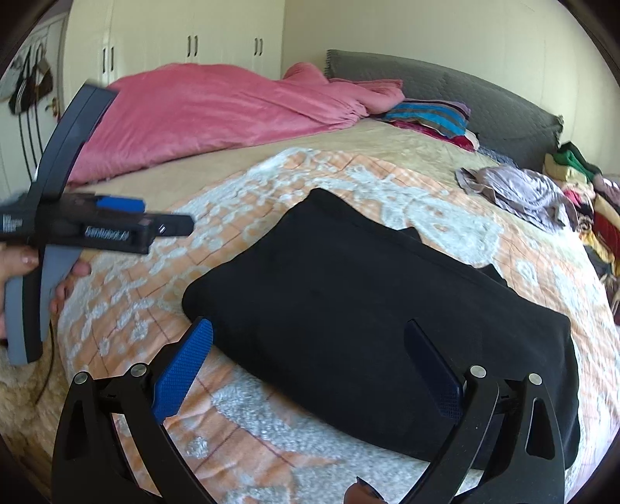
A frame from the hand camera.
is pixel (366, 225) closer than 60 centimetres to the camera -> yes
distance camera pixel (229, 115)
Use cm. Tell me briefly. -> Measured from the camera, pixel (229, 115) is 58.4 centimetres away.
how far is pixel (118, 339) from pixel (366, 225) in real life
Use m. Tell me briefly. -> Taking depth into account, pixel (366, 225) and pixel (118, 339) are 0.299 metres apart.
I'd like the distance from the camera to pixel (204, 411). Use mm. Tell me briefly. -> The z-distance from the camera to pixel (204, 411) is 131 millimetres.
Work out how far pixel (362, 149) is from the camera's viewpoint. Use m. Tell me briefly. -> The camera is separated from pixel (362, 149) by 0.708 metres.
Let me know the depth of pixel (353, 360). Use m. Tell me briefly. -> From the viewpoint of this photo, pixel (353, 360) is 0.152 metres away.
